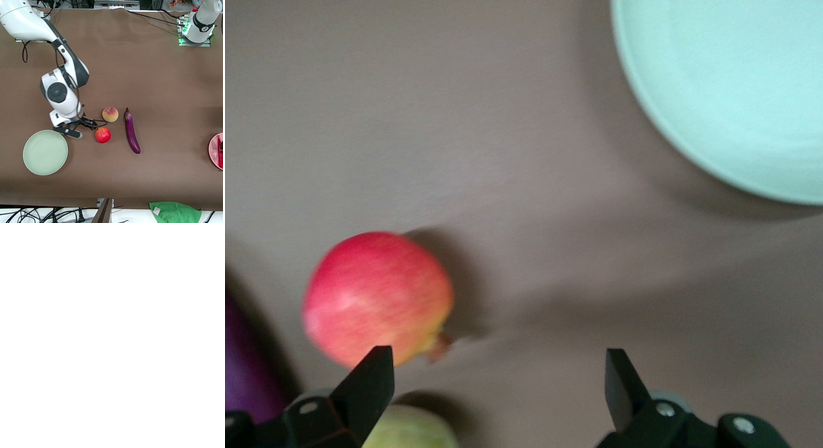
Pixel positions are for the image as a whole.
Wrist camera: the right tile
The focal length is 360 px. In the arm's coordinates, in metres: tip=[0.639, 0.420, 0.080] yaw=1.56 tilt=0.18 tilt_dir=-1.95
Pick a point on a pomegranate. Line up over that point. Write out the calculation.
Pomegranate: pixel (378, 297)
Going straight down, the gripper lands at: (530, 305)
Offset right in the image ≈ -0.072 m
Offset up in the image ≈ 0.020 m
Image right, in the arm's axes = (cos(yaw), sin(yaw)) = (cos(1.56), sin(1.56)) = (0.011, 1.000)
Image up, in the arm's axes = (-sin(yaw), cos(yaw)) = (-1.000, 0.011)
Move = offset right · image right + offset up · image up = -0.072 · (0.011, 1.000) + 0.020 · (-1.000, 0.011) = (-0.021, -0.072) m
Target = tip + move = (0.639, 0.420) + (-0.021, -0.072) = (0.618, 0.348) m
Distance to move = √((-0.021)² + (-0.072)²) = 0.075 m
Lined up before moving (within 0.02 m)? 0.075 ≥ 0.02, so no
